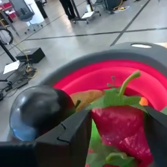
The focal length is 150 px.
fingertips to the strawberry at pixel (119,125) under 40 millimeters? Answer yes or no.
Yes.
